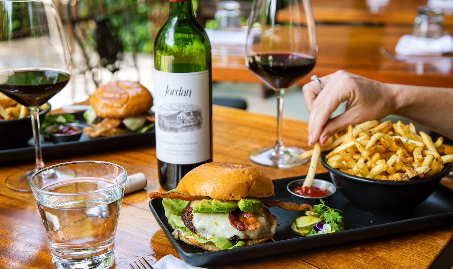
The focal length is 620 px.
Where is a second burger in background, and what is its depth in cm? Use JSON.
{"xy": [119, 109], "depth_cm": 100.9}
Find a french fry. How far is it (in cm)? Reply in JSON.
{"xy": [312, 165], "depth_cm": 81.2}
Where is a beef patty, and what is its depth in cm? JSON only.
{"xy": [190, 224], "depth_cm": 69.4}
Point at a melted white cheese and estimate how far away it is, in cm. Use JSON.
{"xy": [224, 226], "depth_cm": 68.5}
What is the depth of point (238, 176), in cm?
68.9
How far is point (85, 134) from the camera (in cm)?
101.3
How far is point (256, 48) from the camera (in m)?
0.976
